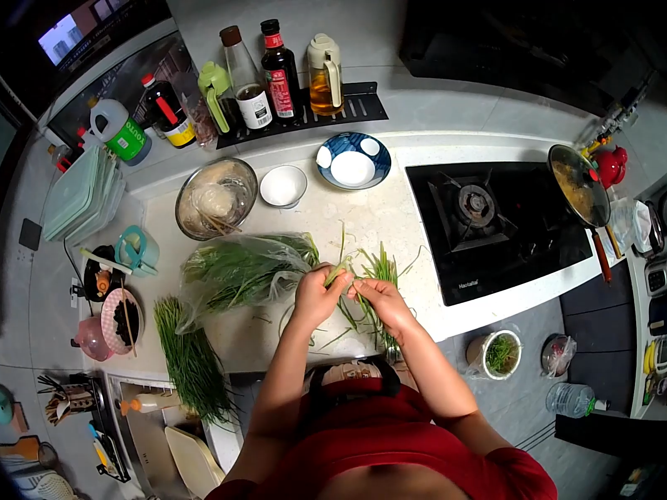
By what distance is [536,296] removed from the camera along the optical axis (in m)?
0.620

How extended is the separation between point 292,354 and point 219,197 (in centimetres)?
52.9

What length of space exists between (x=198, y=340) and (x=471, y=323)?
2.443ft

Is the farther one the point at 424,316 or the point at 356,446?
the point at 424,316

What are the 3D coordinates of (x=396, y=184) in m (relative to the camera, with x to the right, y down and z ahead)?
(0.188, -0.195, 0.739)

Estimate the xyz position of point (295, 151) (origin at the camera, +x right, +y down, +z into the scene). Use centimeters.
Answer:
(-11.7, -30.1, 74.2)

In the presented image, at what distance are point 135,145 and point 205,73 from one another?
40.4cm

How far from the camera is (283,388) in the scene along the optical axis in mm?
346

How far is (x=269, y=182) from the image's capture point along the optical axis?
0.684 metres

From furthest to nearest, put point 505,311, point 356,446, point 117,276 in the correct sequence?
1. point 117,276
2. point 505,311
3. point 356,446

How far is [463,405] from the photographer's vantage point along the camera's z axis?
0.326m

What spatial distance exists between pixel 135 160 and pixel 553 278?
4.813 ft

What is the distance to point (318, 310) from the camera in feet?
1.240

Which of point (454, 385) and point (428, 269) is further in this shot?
point (428, 269)

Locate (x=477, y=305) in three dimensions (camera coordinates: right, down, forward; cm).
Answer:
(39.7, 15.3, 61.8)

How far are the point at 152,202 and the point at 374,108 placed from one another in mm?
798

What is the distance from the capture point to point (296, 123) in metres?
0.530

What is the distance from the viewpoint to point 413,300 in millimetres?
631

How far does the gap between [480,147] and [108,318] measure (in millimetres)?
1419

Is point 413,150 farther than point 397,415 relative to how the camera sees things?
Yes

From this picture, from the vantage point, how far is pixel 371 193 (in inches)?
29.01

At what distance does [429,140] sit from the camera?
755mm

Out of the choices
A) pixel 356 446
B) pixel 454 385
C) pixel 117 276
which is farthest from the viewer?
pixel 117 276
